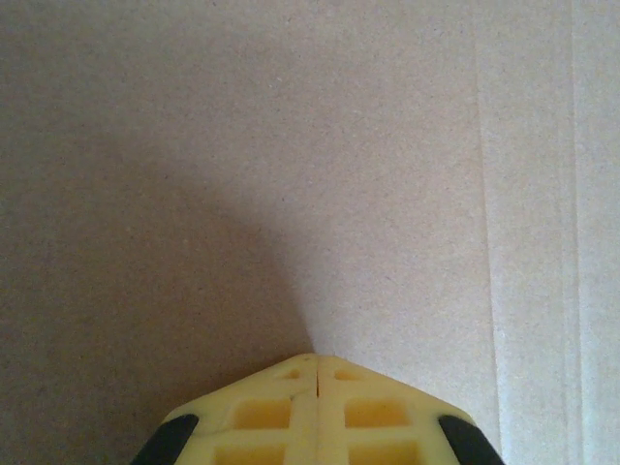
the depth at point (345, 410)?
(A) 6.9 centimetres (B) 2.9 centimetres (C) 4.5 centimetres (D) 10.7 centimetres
(A)

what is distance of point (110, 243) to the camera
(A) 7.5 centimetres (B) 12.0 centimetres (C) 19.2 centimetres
(A)

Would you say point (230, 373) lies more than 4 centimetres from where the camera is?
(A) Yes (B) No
(A)

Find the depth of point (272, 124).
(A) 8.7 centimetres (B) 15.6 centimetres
(A)

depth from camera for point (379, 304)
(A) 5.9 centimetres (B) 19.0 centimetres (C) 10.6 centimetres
(C)

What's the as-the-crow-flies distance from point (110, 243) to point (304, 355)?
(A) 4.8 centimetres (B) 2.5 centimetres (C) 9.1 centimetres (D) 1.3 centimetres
(A)

